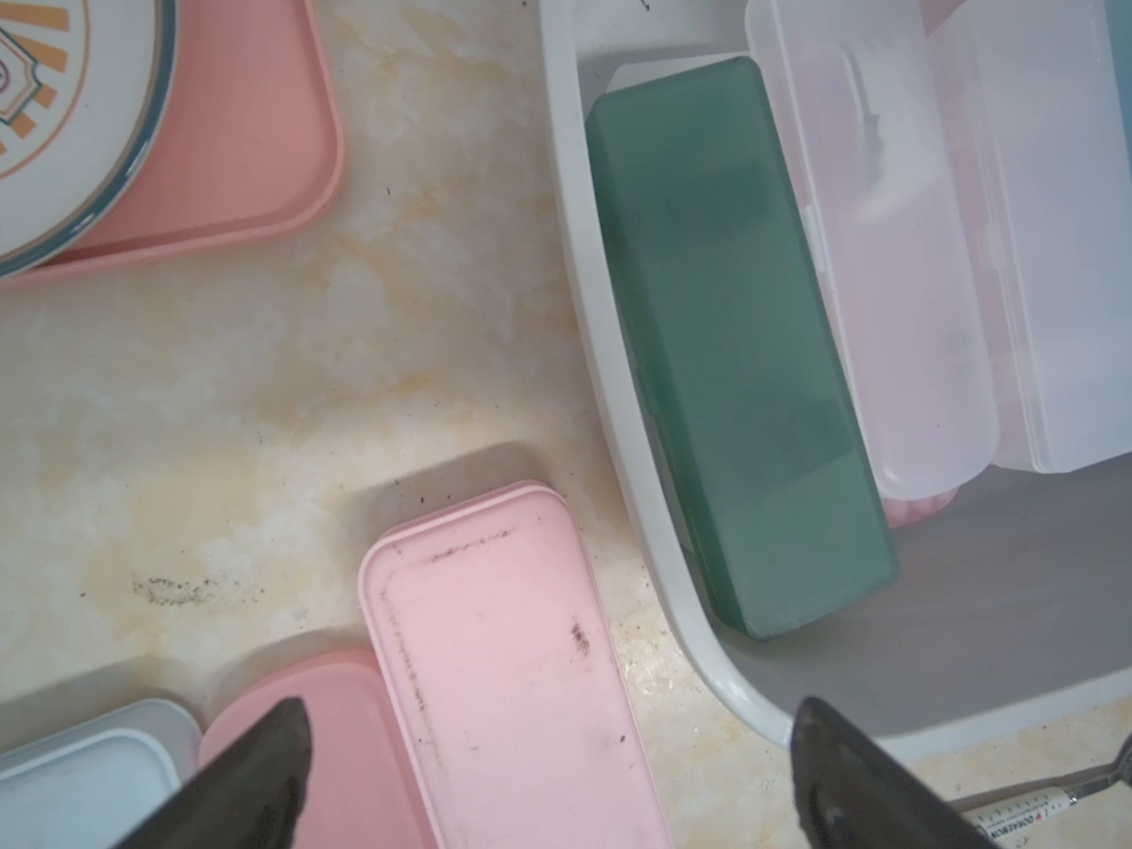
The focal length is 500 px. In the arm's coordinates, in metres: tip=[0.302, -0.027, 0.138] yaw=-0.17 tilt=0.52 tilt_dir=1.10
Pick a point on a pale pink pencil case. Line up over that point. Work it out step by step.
Pale pink pencil case: at (500, 651)
Spot straight below the gripper: (491, 574)
Error right in the picture ≈ 0.004 m
Error up in the picture ≈ -0.028 m
Picture right, in the arm's axes = (cos(yaw), sin(yaw)) = (cos(-0.17), sin(-0.17)) = (0.986, -0.169)
Picture up, in the arm's axes = (-sin(yaw), cos(yaw)) = (0.169, 0.986)
Move = error right × picture right + error up × picture up = 0.004 × (0.986, -0.169) + (-0.028) × (0.169, 0.986) = (-0.001, -0.028) m
Goal = tip + move = (0.302, -0.027) + (-0.001, -0.028) = (0.301, -0.055) m
Length of the move = √((-0.001)² + (-0.028)²) = 0.028 m
Lined up to begin with (within 0.02 m)? 0.028 ≥ 0.02, so no
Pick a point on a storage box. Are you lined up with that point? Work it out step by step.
Storage box: at (1037, 577)
Spot straight below the gripper: (491, 574)
Error right in the picture ≈ 0.246 m
Error up in the picture ≈ -0.009 m
Picture right, in the arm's axes = (cos(yaw), sin(yaw)) = (cos(-0.17), sin(-0.17)) = (0.986, -0.169)
Picture up, in the arm's axes = (-sin(yaw), cos(yaw)) = (0.169, 0.986)
Move = error right × picture right + error up × picture up = 0.246 × (0.986, -0.169) + (-0.009) × (0.169, 0.986) = (0.241, -0.050) m
Goal = tip + move = (0.302, -0.027) + (0.241, -0.050) = (0.543, -0.077) m
Length of the move = √(0.241² + (-0.050)²) = 0.246 m
Lined up (within 0.02 m)? 0.246 ≥ 0.02, so no
